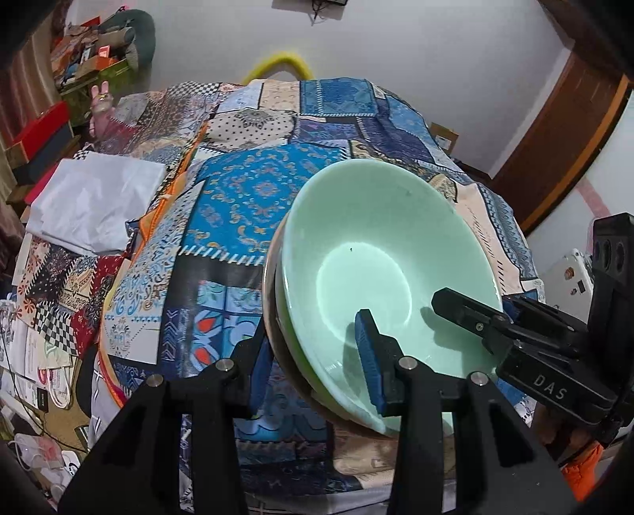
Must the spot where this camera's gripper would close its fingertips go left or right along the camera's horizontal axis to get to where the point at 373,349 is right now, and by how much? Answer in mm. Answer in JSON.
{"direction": "right", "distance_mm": 22}

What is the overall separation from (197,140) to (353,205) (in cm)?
54.3

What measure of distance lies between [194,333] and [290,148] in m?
0.330

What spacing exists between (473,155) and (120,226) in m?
2.521

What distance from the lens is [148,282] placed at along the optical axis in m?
0.231

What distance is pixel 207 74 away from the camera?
3.636 feet

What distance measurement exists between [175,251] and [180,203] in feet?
0.374

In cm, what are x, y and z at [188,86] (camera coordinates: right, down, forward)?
(-51.3, -67.0, 68.7)

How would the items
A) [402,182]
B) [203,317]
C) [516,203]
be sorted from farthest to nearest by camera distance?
[516,203]
[203,317]
[402,182]

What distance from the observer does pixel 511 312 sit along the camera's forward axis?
0.134m

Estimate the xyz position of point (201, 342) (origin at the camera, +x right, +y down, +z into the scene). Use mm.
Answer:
(-109, 81, 200)

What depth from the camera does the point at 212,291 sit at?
0.759 ft

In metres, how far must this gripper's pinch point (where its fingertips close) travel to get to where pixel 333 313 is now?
0.010

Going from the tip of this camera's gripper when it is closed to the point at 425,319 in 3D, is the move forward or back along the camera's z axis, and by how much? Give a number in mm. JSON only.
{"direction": "forward", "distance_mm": 21}

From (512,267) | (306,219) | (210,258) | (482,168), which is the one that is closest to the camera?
(306,219)

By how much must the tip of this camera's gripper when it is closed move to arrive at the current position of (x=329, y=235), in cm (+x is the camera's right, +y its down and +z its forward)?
(0.7, -4.7, 0.9)

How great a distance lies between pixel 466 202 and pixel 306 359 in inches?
20.27

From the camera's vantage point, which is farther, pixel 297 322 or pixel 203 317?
pixel 203 317

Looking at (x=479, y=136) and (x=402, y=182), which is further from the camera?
(x=479, y=136)

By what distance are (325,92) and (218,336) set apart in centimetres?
80.9

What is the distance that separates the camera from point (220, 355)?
0.201 m

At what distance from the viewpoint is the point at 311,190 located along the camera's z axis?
0.361 feet

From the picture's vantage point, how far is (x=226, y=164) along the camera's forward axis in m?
0.341

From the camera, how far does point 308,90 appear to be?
0.703m

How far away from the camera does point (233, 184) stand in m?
0.317

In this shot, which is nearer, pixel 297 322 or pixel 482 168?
pixel 297 322

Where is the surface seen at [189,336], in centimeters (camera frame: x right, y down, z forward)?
(-12.1, 7.5, 19.7)
